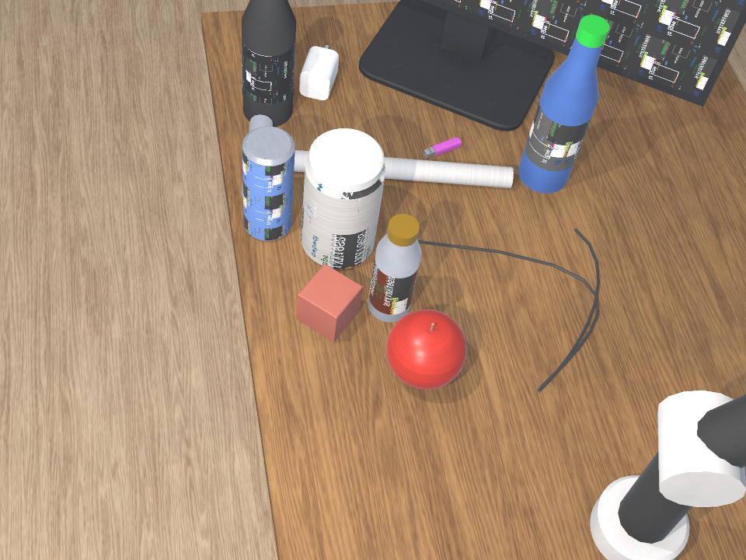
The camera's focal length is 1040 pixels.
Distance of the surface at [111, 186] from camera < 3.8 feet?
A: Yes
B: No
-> B
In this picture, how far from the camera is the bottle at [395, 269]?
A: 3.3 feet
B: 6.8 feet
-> A
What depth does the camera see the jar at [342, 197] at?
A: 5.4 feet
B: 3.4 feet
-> B
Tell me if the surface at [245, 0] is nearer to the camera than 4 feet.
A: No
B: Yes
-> A
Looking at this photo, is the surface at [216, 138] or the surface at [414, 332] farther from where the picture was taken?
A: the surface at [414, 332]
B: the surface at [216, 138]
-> B
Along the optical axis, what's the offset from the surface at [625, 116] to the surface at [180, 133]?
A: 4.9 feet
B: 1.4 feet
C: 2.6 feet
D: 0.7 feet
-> C
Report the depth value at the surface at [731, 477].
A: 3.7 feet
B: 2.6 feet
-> B
